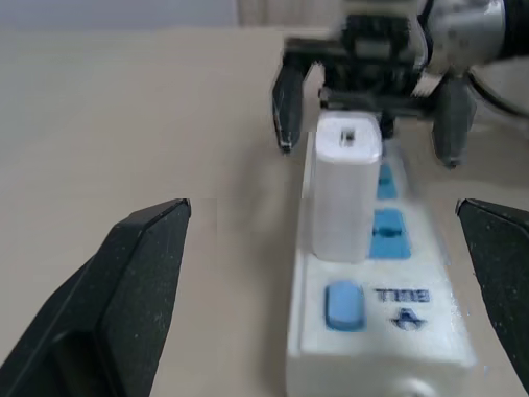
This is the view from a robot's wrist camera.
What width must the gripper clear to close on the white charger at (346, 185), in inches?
1.0 in wide.
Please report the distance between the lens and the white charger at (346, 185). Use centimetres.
It's roughly 14.8 cm from the lens.
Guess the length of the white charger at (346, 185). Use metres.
Somewhere around 0.061 m.
